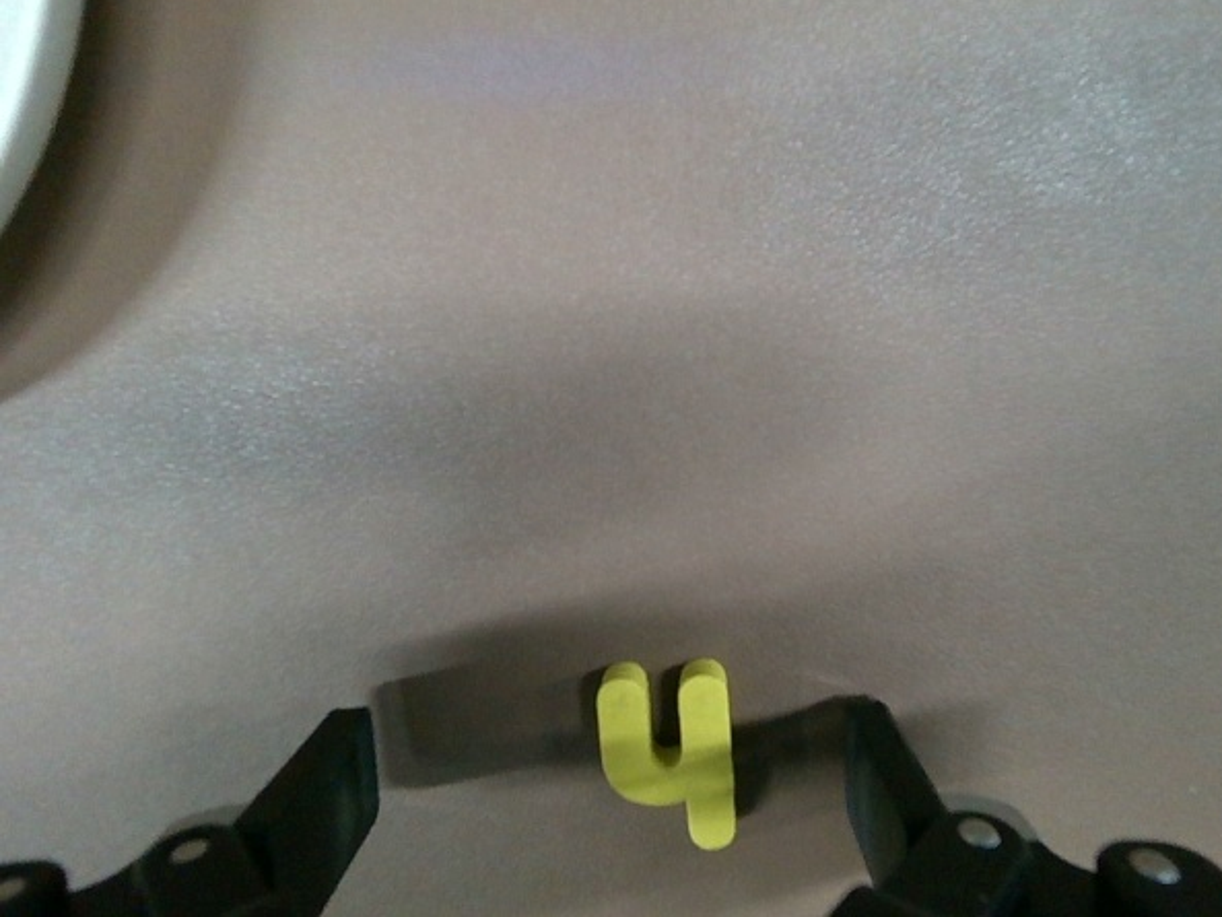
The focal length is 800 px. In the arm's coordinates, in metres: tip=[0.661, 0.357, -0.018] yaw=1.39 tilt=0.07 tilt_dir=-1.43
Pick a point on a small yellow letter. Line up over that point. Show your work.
Small yellow letter: pixel (707, 763)
Going straight down, the gripper lands at: (611, 716)
Error right in the picture ~ 0.020 m
Error up in the picture ~ 0.004 m
Picture right, in the arm's axes = (cos(yaw), sin(yaw)) = (cos(1.39), sin(1.39)) = (0.180, 0.984)
Picture up, in the arm's axes = (-sin(yaw), cos(yaw)) = (-0.984, 0.180)
Move = error right * picture right + error up * picture up = 0.020 * (0.180, 0.984) + 0.004 * (-0.984, 0.180) = (0.000, 0.020) m
Goal = tip + move = (0.661, 0.357) + (0.000, 0.020) = (0.661, 0.377) m
Distance to move = sqrt(0.000**2 + 0.020**2) = 0.02000 m
Lined up already (within 0.02 m)? 0.02000 >= 0.02, so no
